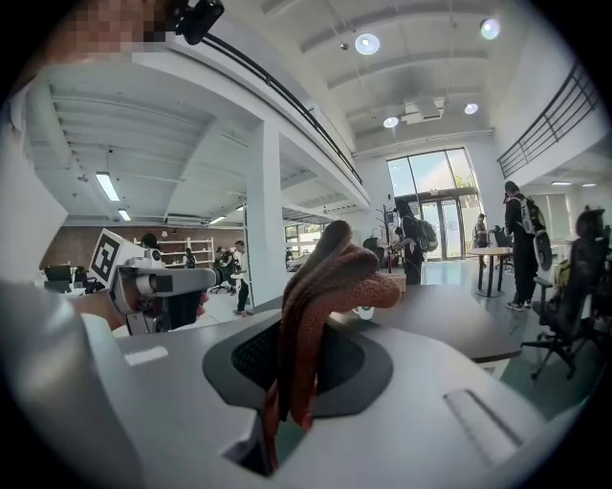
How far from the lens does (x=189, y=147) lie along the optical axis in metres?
1.586

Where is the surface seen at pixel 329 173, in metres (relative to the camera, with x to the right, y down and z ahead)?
(0.472, -1.249, 2.581)

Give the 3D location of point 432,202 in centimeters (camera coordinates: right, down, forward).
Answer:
(518.8, -145.7, 461.5)

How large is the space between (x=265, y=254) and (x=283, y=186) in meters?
2.629

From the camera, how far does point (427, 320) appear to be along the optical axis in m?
0.461

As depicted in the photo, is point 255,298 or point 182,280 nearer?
point 182,280

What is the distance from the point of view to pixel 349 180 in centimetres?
366.5

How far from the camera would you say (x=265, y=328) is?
7.6 centimetres

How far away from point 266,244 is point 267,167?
714 millimetres

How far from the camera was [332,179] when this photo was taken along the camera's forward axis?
9.312 ft

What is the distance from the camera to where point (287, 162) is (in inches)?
104.57

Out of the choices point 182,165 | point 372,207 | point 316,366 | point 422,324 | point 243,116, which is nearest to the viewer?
point 316,366

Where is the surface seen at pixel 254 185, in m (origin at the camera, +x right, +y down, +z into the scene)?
(-0.458, -0.490, 1.245)

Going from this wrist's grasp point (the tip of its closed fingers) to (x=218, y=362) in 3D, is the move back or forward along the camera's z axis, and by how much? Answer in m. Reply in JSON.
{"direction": "back", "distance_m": 0.067}

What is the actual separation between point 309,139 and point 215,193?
2758 mm

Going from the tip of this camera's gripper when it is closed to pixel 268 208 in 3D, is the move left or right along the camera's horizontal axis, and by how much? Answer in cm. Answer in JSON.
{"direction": "left", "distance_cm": 30.9}

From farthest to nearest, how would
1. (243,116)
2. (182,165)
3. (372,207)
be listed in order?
(372,207) → (182,165) → (243,116)

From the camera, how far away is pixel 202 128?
135.8 centimetres

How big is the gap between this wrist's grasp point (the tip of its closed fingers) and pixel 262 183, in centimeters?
126.1

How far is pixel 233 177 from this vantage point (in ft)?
9.010

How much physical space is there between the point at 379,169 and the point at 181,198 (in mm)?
7389

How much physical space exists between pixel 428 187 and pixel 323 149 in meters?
5.317

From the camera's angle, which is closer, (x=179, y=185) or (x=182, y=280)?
(x=182, y=280)

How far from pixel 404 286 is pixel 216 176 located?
11.247 feet

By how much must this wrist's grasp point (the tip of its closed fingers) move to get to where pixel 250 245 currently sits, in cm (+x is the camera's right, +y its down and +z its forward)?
(-50.0, 1.3, 118.4)

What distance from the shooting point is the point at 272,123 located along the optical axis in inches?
51.27

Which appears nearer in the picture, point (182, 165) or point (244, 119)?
point (244, 119)
